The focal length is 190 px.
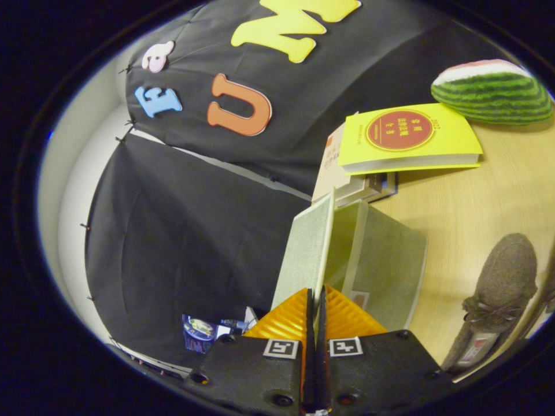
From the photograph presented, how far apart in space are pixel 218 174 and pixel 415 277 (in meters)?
1.121

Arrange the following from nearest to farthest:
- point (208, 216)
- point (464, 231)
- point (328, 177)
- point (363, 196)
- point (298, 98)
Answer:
point (464, 231) → point (363, 196) → point (328, 177) → point (298, 98) → point (208, 216)

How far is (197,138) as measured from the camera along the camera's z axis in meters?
0.954

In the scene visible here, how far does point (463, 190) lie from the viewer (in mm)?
186

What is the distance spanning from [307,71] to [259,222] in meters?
0.901

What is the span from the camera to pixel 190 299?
917 millimetres

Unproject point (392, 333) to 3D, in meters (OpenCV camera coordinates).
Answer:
(0.047, 0.066, 0.052)

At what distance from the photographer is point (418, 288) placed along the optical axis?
0.685 feet

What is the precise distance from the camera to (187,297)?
913mm

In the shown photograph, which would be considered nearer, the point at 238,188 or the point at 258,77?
the point at 258,77

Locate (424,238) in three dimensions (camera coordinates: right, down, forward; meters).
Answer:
(0.239, 0.059, 0.232)

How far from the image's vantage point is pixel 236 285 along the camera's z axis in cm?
101.7

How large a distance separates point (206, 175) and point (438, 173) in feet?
3.721

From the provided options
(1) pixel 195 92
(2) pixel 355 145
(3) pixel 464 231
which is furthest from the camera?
(1) pixel 195 92

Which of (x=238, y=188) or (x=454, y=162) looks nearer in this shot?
(x=454, y=162)

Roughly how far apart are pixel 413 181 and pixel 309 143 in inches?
19.64

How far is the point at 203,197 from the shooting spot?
1064 millimetres

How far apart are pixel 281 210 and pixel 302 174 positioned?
0.288m

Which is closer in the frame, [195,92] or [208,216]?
[195,92]

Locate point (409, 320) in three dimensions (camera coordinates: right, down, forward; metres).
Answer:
(0.204, 0.220, 0.190)

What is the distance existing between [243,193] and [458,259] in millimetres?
1062

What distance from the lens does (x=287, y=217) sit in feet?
3.632

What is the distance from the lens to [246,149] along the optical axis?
2.999 feet
